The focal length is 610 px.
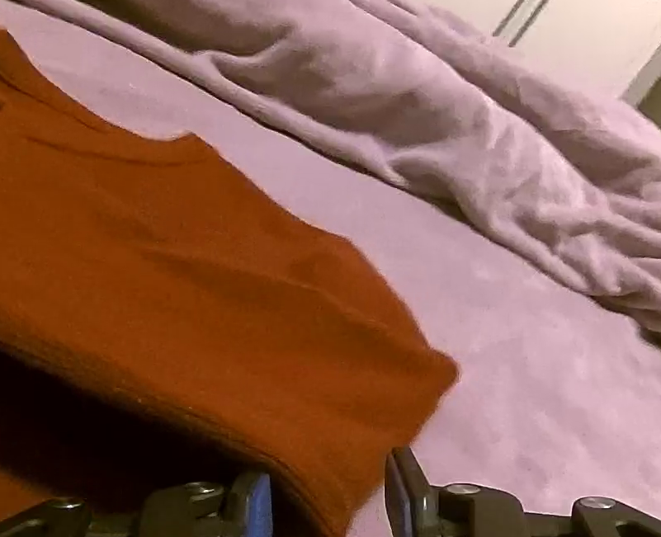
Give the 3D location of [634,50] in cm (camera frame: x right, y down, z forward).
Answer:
(104.2, -77.1, 185.9)

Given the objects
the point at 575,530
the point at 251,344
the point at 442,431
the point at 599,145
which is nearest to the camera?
the point at 575,530

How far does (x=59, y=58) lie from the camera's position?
0.372 meters

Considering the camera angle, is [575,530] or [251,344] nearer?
[575,530]

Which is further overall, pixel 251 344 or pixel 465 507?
pixel 251 344

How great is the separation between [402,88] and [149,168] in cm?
27.7

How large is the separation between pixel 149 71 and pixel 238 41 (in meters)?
0.080

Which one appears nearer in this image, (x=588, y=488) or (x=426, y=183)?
(x=588, y=488)

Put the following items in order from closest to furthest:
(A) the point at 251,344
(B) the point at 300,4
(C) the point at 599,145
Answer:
1. (A) the point at 251,344
2. (B) the point at 300,4
3. (C) the point at 599,145

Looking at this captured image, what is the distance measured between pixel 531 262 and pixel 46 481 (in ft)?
1.595

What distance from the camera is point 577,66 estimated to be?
6.325ft

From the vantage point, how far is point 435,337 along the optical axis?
1.052 ft

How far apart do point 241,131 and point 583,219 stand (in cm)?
34.1

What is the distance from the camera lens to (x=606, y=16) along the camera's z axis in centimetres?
183.3

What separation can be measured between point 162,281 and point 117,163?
0.364ft

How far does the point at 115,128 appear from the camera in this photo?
316 millimetres

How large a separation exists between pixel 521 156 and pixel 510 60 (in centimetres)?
14.9

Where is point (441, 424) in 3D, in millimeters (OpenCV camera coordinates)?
(50, 69, 265)

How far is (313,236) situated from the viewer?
30.8 centimetres

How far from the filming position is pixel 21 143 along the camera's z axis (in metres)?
0.233

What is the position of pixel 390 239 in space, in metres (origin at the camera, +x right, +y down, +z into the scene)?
(0.040, -0.019, 0.408)

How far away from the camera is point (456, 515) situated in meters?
0.096

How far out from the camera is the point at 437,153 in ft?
1.697
